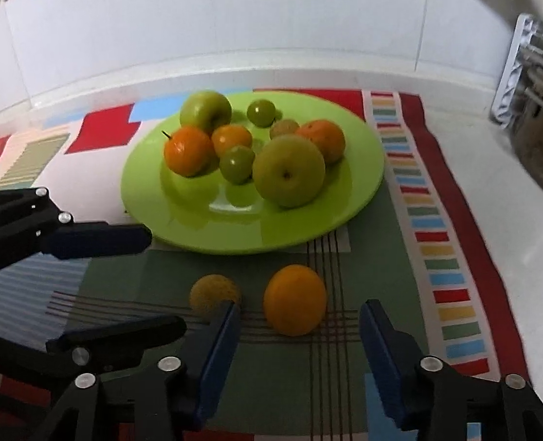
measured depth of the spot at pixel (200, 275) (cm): 18.3
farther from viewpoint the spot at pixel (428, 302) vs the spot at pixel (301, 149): spot at pixel (301, 149)
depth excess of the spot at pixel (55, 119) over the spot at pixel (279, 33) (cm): 6.2
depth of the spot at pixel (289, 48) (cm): 31.3
